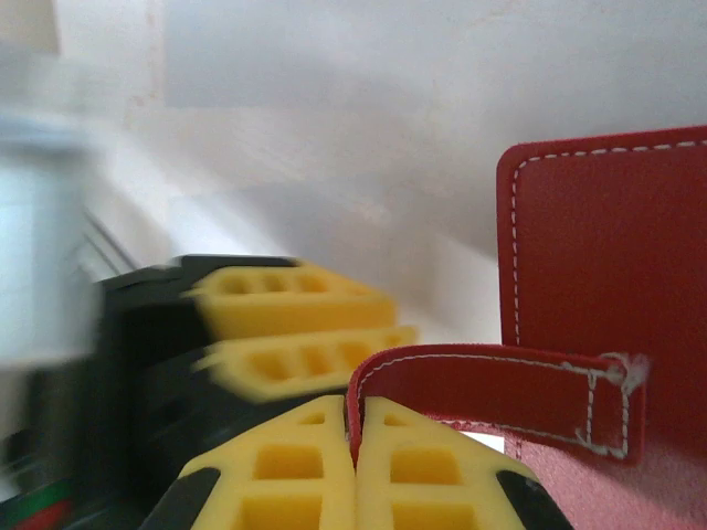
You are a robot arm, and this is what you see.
Pixel <503, 457> and pixel <675, 462> differ in depth, and the closer of them is pixel <503, 457>.
The distance of pixel <498, 207> from pixel <640, 248> is about 1.4 inches.
Relative to the camera, pixel <498, 207> sits at a depth of 4.6 inches.
The camera sees pixel <103, 432> at a depth of 3.2 inches.
Pixel <508, 104> sits 4.6 inches from the camera.
